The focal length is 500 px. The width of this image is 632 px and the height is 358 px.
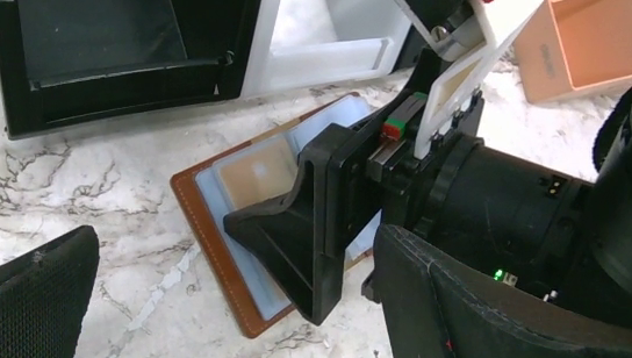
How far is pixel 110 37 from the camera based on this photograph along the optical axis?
10.48 inches

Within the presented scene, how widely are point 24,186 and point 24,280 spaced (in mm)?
161

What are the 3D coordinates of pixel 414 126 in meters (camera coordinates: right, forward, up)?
(0.036, 0.194, 0.020)

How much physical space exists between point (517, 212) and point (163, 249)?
176mm

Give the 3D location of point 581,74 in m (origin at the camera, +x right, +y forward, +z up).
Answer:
(0.255, 0.515, 0.101)

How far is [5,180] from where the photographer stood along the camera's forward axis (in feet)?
0.747

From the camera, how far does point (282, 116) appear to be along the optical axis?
0.330 meters

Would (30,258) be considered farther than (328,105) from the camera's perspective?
No

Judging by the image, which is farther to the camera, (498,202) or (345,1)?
(345,1)

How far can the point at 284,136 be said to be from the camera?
0.321 m

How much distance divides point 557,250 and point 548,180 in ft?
0.092

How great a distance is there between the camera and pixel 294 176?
316 millimetres

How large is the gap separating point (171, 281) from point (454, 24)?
0.626 feet

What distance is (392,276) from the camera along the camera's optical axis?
136 mm

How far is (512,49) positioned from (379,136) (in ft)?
1.190

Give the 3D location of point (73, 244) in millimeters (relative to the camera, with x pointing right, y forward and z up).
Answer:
(-62, 122, -17)

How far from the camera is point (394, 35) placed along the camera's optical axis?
0.325 m

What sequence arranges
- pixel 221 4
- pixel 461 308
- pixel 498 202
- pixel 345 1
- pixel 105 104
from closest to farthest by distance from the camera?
pixel 461 308
pixel 498 202
pixel 105 104
pixel 221 4
pixel 345 1

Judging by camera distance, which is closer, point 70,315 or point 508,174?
point 70,315

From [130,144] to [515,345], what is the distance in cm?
23.6

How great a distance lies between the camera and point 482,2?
0.160 metres

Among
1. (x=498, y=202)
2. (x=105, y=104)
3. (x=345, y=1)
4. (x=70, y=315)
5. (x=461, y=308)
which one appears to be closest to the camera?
(x=461, y=308)

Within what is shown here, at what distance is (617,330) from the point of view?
76 millimetres
